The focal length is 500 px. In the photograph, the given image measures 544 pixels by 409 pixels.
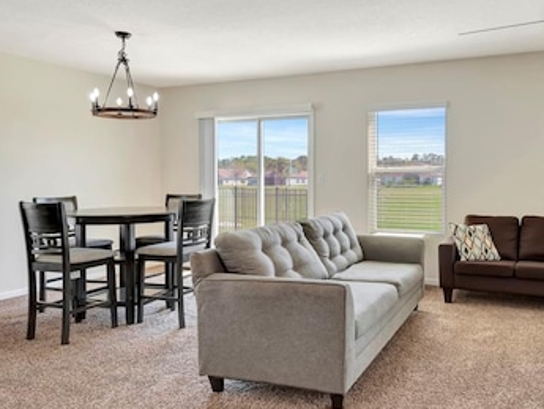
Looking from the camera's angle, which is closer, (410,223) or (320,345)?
(320,345)

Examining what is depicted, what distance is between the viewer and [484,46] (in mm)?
4567

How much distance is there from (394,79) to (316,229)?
8.05 feet

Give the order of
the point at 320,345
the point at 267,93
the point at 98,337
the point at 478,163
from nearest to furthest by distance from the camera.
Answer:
the point at 320,345 < the point at 98,337 < the point at 478,163 < the point at 267,93

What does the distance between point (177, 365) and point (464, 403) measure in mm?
1825

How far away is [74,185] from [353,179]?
3222mm

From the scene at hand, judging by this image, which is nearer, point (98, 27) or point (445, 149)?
point (98, 27)

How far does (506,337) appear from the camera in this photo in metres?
3.56

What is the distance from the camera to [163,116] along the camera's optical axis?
724 cm

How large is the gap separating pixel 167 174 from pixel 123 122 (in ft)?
3.15

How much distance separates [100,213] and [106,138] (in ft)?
8.06

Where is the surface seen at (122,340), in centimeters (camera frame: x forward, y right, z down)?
(402, -109, 101)

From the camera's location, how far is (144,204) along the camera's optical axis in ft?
23.2

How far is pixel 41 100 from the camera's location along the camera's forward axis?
5.84 m

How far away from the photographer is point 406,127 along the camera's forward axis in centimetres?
551

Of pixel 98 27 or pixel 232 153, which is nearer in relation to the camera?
pixel 98 27

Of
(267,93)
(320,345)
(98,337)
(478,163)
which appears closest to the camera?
(320,345)

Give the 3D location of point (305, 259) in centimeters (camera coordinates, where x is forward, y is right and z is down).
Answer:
(355, 25, 39)

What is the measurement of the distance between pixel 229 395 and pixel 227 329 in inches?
14.9

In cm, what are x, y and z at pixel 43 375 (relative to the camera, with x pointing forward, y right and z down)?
(339, -137, 104)

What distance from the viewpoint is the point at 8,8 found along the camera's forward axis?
4072 millimetres

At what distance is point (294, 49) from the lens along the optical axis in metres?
4.96

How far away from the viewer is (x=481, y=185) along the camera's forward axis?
16.6 feet
